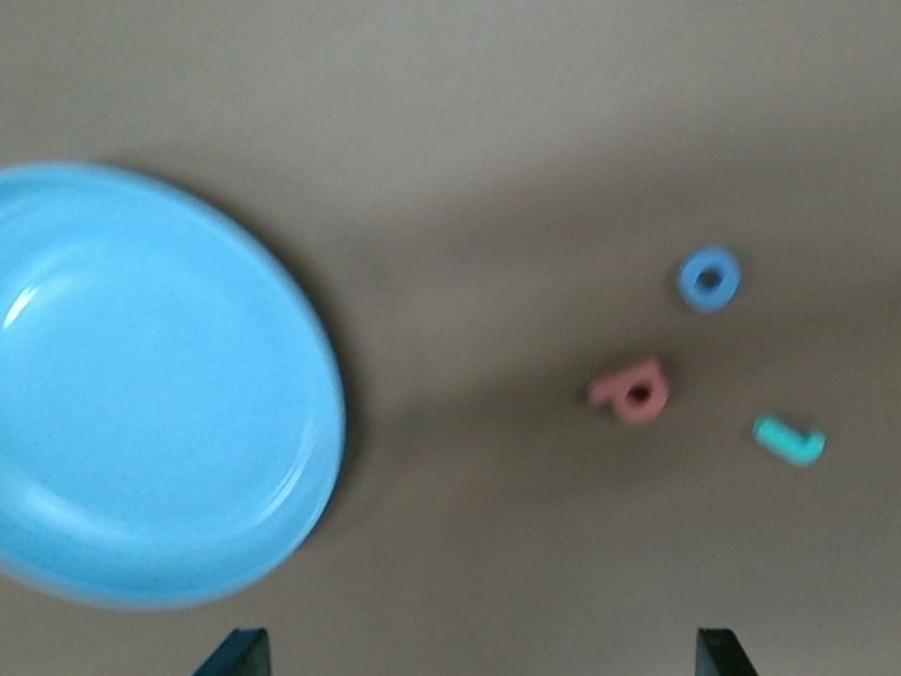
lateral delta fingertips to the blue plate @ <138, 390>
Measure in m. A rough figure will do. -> left by 0.17
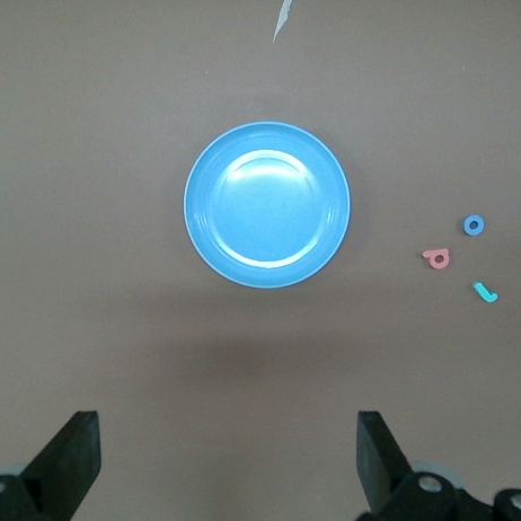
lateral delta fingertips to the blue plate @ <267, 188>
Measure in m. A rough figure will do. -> right by 0.02
